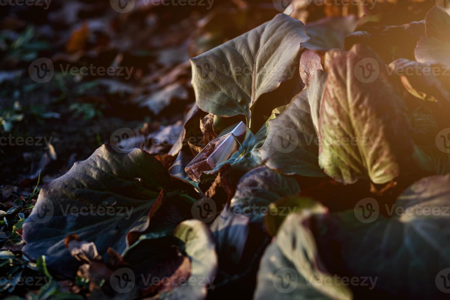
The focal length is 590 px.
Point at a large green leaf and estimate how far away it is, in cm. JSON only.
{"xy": [94, 204], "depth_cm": 65.6}
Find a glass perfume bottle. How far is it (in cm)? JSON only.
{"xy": [220, 150], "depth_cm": 66.5}
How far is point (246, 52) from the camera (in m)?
0.723
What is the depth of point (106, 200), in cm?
65.9
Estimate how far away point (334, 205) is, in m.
0.593
